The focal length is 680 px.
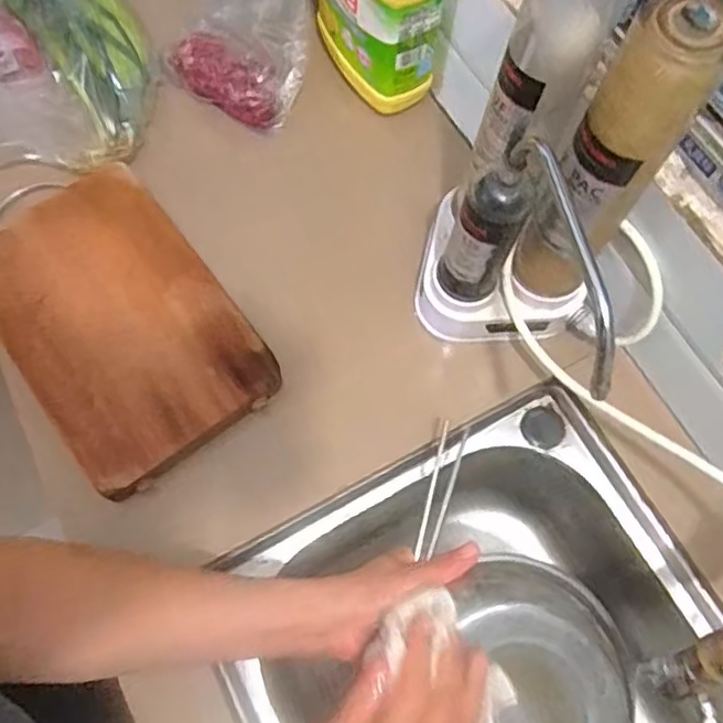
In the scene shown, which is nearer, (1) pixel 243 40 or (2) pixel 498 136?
(2) pixel 498 136

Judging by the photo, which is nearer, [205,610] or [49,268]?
[205,610]

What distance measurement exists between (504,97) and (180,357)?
0.331 metres

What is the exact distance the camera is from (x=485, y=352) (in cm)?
69.8

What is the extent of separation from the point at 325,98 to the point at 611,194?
0.364 meters

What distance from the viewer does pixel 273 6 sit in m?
0.639

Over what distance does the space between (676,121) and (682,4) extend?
2.46 inches

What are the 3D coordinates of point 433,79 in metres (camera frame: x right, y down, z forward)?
(0.074, -0.291, 0.692)

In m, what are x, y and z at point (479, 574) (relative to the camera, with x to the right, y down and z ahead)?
(0.092, 0.165, 0.540)

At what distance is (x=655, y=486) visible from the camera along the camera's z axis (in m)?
0.592

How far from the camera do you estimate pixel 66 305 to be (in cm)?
59.8

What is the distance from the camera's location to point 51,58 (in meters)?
0.668

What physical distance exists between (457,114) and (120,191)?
37.3 cm

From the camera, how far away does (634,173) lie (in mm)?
422

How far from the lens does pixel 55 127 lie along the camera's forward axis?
64.7cm

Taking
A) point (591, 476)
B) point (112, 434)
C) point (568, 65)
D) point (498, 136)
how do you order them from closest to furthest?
1. point (568, 65)
2. point (498, 136)
3. point (112, 434)
4. point (591, 476)

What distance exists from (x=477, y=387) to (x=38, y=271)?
0.438m

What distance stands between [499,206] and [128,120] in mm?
403

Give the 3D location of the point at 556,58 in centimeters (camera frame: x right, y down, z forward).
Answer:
(12.2, -19.1, 42.4)

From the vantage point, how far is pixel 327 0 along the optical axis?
0.640m

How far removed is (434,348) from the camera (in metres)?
0.687

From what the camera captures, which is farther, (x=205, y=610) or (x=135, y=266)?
(x=135, y=266)

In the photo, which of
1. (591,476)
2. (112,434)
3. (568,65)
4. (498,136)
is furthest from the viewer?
(591,476)
